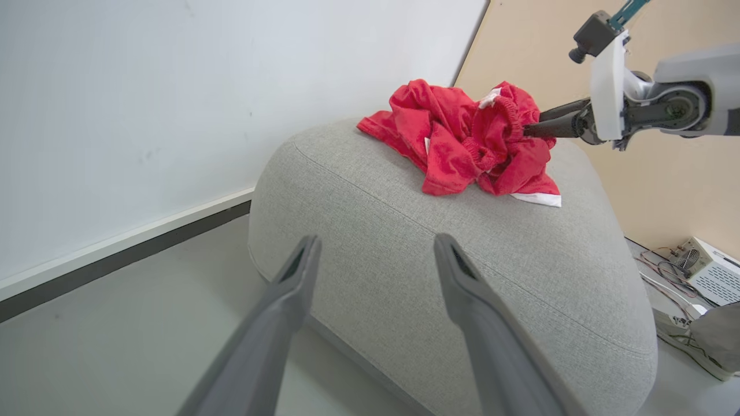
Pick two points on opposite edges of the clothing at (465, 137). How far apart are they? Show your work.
Physical span: about 25.5 cm
Opposite edges: (359, 128), (552, 146)
Apparent span = sqrt((552 - 359)^2 + (146 - 128)^2) = 194 px
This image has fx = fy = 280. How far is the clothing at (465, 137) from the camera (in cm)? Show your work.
Distance from the camera = focal length * physical span / apparent span = 280 * 25.5 / 194 = 36.8 cm
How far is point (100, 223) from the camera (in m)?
0.436
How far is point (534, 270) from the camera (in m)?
0.301
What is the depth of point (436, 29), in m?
1.052
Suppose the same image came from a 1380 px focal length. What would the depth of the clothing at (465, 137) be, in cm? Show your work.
Distance from the camera = focal length * physical span / apparent span = 1380 * 25.5 / 194 = 181.4 cm
